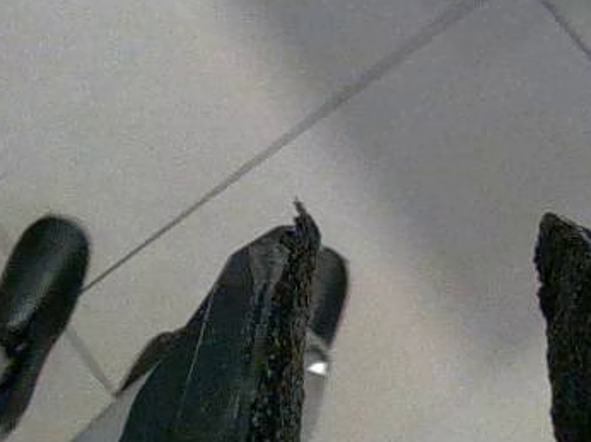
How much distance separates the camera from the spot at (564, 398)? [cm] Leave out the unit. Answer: 9.8
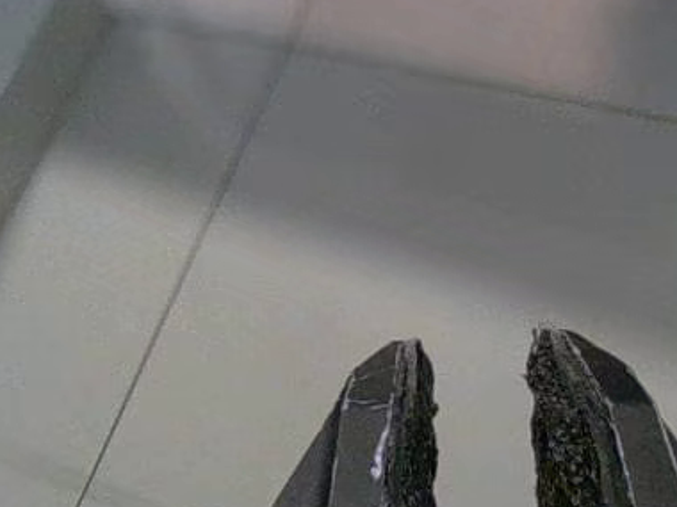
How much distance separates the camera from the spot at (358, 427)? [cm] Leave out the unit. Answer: 8.0
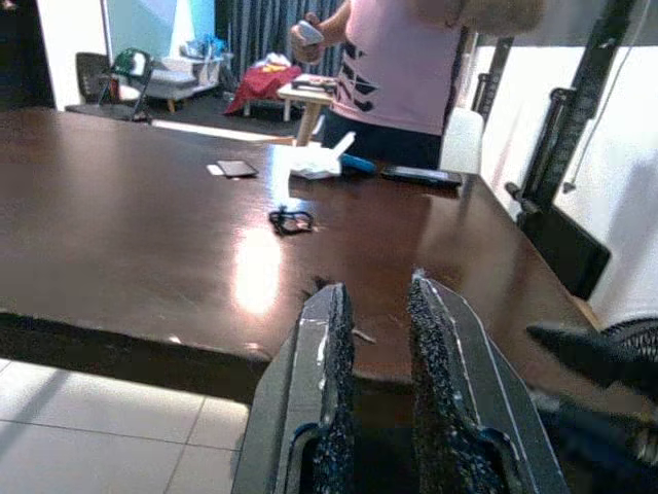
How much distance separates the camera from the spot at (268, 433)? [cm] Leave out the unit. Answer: 6.8
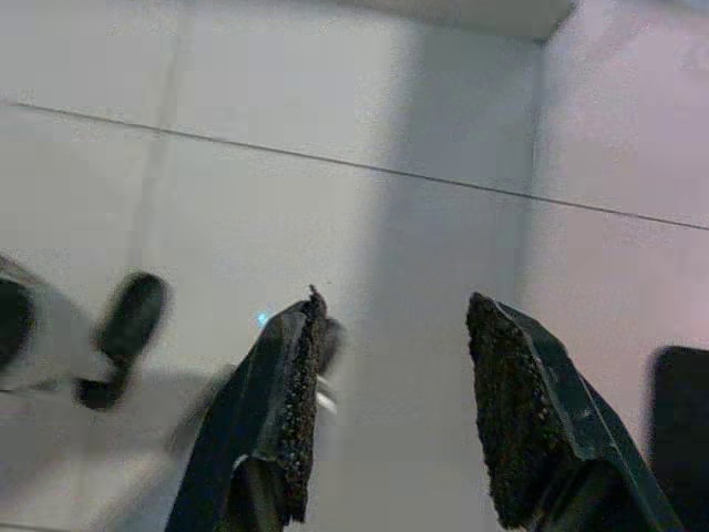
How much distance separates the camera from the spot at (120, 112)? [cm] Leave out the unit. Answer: 64.2
